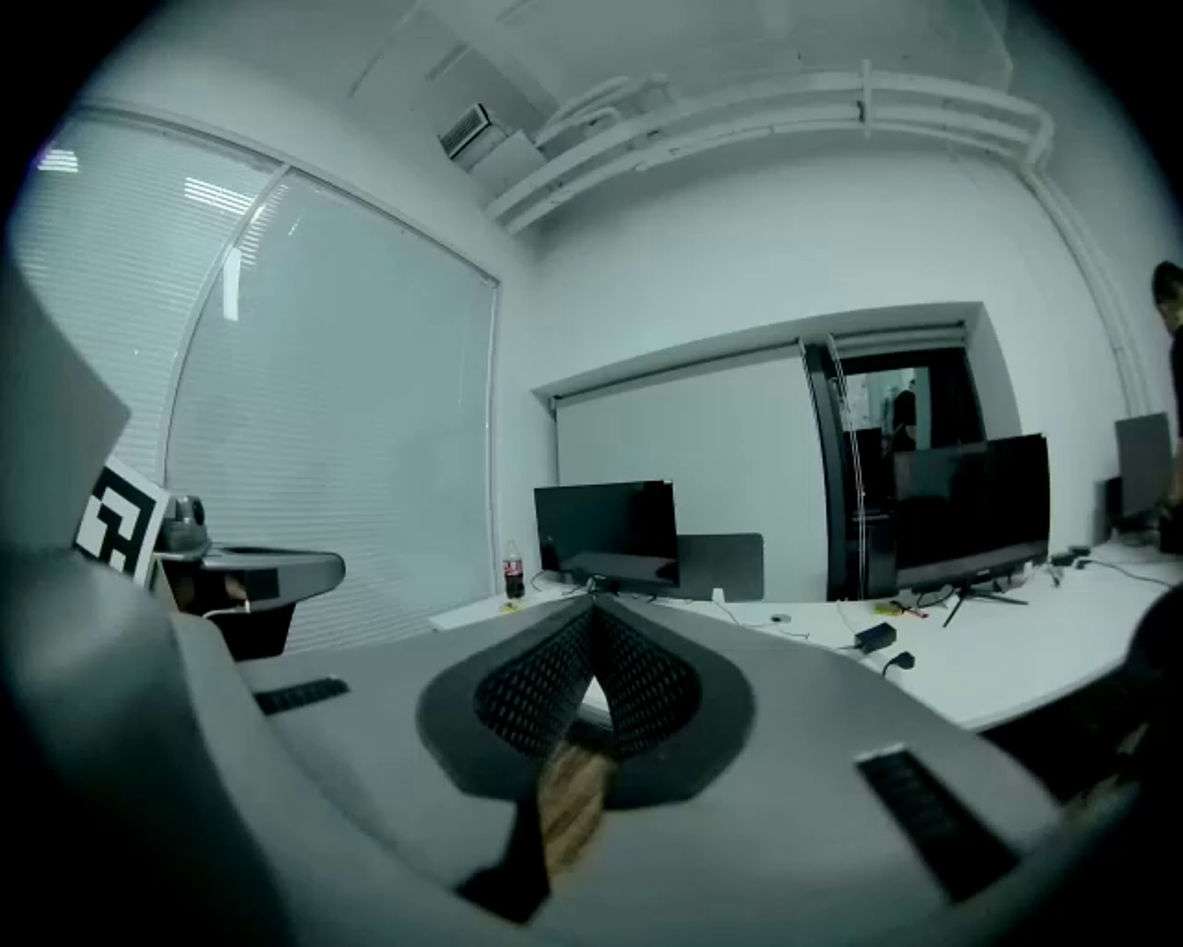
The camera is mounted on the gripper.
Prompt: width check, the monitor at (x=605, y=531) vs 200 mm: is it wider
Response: Yes

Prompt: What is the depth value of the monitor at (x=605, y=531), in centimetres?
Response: Maybe 103.5 cm.

